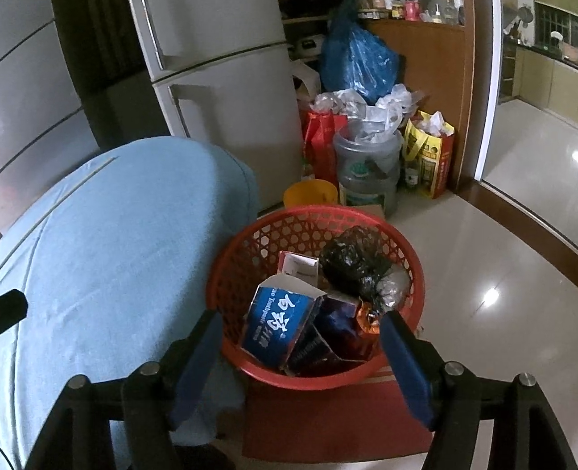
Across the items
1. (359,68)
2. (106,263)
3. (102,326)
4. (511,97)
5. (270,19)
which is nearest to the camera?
(102,326)

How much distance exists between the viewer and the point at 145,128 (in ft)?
4.294

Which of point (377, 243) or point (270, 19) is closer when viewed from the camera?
point (377, 243)

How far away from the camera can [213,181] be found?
1.229 feet

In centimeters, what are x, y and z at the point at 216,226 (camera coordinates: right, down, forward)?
(-8.3, -1.0, 30.8)

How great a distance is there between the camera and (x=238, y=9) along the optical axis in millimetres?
686

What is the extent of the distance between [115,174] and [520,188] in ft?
5.846

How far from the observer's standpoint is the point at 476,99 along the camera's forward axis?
85.0 centimetres

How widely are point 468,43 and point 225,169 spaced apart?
1.037m

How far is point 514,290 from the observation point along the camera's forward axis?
745 mm

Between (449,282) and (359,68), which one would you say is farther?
(359,68)

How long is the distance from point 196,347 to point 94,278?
0.286 m

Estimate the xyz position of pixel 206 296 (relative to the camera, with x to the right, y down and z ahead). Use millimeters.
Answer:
(-90, 67, 286)

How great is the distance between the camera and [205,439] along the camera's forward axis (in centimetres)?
22.5

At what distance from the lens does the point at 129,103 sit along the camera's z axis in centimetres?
118.3

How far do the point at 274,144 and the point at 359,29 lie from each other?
71.1cm

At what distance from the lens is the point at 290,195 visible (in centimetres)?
97.3

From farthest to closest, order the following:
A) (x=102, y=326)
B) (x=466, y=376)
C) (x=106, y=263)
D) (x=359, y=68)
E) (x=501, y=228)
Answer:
(x=359, y=68) → (x=501, y=228) → (x=106, y=263) → (x=102, y=326) → (x=466, y=376)

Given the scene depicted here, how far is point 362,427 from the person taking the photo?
26.9 centimetres

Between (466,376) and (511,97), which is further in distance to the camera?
(511,97)

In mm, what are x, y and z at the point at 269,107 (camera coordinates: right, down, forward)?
(-79, -492, 976)

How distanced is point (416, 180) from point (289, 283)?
1.079m

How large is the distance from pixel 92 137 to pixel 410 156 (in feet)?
4.023
